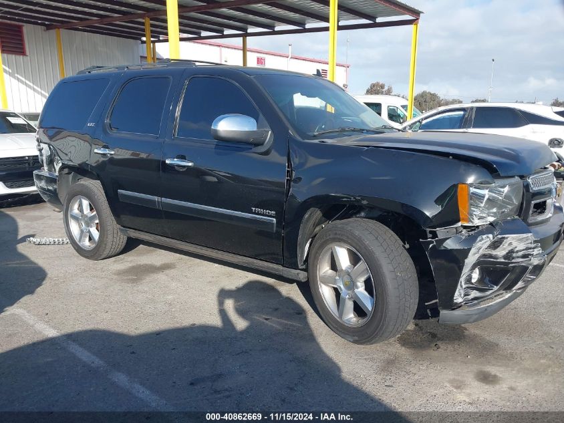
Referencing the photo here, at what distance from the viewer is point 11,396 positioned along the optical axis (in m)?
2.72

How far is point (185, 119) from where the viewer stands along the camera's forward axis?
415cm

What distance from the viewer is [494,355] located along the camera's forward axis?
317cm

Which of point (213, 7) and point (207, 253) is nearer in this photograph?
point (207, 253)

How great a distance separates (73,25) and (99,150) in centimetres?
1388

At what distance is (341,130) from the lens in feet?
12.8

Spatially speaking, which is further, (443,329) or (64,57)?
(64,57)

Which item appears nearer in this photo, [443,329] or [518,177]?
[518,177]

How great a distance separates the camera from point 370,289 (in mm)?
3271

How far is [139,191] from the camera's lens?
444 centimetres

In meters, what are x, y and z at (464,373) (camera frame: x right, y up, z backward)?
(1.13, -1.00, -2.96)

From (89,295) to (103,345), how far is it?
1034 mm

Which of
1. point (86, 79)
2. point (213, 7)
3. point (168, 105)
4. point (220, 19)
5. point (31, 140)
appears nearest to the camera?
point (168, 105)

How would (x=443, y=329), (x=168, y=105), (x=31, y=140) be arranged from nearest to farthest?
1. (x=443, y=329)
2. (x=168, y=105)
3. (x=31, y=140)

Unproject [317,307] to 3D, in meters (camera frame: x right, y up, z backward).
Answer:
(0.26, -0.71, -3.52)

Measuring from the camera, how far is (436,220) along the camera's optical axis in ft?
9.21

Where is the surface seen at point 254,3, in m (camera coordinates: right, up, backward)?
(-0.70, 5.37, -12.35)

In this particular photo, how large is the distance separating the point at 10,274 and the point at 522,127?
27.2ft

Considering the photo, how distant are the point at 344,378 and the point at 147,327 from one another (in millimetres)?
1545

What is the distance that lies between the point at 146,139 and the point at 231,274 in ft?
4.97

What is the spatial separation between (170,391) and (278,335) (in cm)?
94

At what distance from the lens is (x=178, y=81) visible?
14.1 ft

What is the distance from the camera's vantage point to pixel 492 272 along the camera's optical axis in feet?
9.70
